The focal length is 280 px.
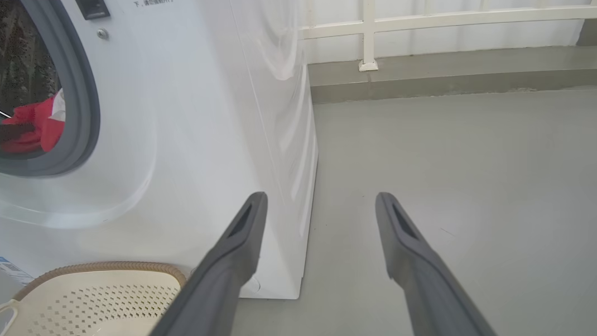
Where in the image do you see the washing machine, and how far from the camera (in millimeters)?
[191,94], 232 millimeters

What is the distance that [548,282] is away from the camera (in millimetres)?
420

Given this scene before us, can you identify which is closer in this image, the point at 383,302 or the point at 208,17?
the point at 208,17

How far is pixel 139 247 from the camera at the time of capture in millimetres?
391

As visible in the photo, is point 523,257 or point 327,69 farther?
point 327,69

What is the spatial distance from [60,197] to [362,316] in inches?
18.59

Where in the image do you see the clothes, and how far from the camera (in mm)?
(40, 125), 365 mm

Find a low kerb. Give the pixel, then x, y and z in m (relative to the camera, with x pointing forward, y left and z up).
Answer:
(486, 73), at (0.903, -0.640, 0.324)

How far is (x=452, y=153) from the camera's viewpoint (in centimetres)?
72.1

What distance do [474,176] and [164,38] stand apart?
69.0cm

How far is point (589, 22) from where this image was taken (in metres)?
0.969

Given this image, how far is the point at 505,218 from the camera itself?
1.745 feet

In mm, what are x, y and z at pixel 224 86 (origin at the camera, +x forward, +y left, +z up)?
(226, 59, 65)

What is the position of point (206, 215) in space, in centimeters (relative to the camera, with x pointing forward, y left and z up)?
(32.9, 10.9, -5.6)

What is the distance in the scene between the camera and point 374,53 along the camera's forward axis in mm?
1027

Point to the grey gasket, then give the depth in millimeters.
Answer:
(82,94), 265 millimeters

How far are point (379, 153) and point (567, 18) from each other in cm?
84.9

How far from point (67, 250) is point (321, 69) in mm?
976

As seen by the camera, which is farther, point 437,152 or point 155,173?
point 437,152

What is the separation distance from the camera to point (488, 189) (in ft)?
1.974

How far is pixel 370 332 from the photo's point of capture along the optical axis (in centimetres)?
41.1

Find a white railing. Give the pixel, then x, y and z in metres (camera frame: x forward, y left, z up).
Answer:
[369,17], at (0.956, -0.246, 0.528)
